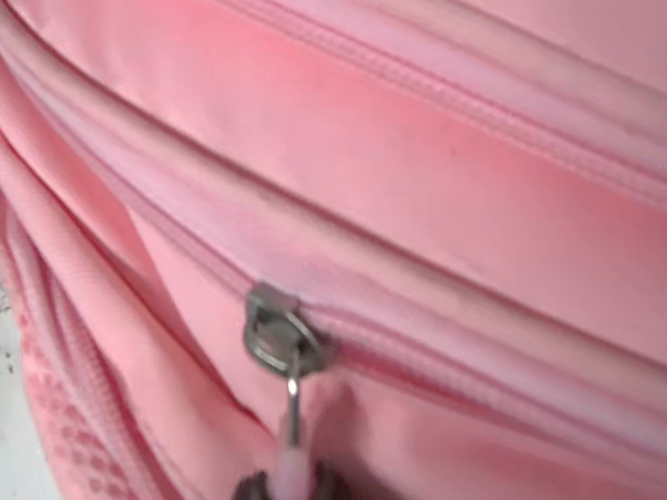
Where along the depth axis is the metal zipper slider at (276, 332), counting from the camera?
4.0 inches.
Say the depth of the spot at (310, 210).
3.8 inches.
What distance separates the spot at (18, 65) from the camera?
4.3 inches.
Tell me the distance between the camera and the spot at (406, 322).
3.8 inches.
